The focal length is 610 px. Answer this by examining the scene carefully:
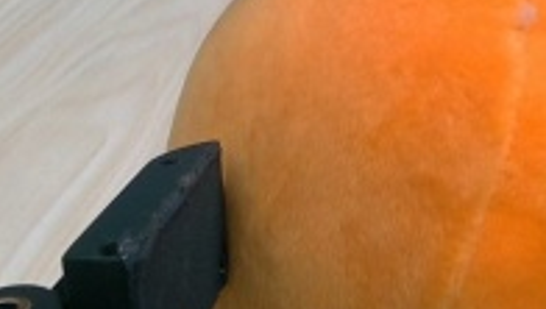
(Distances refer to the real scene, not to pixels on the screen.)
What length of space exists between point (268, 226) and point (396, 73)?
0.107 feet

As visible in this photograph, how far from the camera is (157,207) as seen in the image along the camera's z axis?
0.076m

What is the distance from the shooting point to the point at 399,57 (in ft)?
0.324

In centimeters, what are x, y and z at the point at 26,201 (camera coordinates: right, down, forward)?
(-7.1, 1.4, 19.0)

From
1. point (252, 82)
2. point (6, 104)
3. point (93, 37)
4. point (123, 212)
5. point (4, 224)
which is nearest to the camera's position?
point (123, 212)

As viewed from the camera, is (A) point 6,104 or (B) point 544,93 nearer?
(B) point 544,93

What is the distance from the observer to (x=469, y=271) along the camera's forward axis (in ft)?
0.297

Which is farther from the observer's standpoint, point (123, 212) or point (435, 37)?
point (435, 37)

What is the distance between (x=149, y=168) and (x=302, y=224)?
23 mm

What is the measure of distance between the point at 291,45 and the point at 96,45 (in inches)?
6.25

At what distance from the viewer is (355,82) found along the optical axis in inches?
3.45

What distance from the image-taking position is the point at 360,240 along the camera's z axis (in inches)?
3.27

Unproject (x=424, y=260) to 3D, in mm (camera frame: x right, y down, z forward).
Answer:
(23, 16, 89)

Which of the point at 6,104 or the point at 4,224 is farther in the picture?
the point at 6,104

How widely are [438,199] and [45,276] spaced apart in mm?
121

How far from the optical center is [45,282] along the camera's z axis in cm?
17.2

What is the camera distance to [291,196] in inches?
3.53

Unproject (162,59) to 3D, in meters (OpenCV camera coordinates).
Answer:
(-0.039, -0.035, 0.231)

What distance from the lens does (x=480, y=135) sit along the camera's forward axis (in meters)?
0.093

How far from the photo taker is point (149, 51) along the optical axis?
234 millimetres

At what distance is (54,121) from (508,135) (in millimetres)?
161

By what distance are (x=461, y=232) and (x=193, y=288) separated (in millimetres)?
41

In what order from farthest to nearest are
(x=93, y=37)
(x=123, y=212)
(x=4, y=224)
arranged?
(x=93, y=37), (x=4, y=224), (x=123, y=212)
